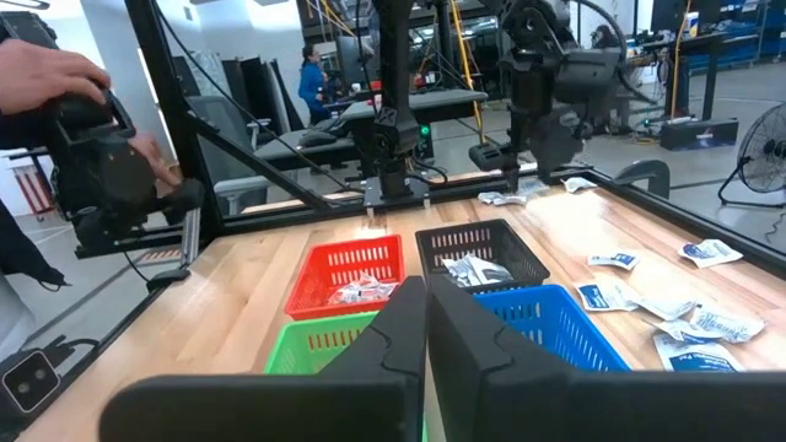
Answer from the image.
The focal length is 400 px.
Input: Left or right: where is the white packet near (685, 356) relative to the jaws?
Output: Confirmed: right.
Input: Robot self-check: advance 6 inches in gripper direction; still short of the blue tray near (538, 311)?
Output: yes
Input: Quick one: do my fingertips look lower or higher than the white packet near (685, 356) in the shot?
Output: In the shot, the fingertips appear higher than the white packet near (685, 356).
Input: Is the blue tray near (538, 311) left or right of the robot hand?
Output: I'm going with right.
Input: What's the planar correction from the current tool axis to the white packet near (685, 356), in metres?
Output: You'd move 0.218 metres right and 0.150 metres down.
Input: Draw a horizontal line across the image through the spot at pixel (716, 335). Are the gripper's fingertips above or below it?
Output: The gripper's fingertips appear above the spot at pixel (716, 335) in the image.
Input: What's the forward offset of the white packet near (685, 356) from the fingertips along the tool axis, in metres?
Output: It's 0.155 metres.
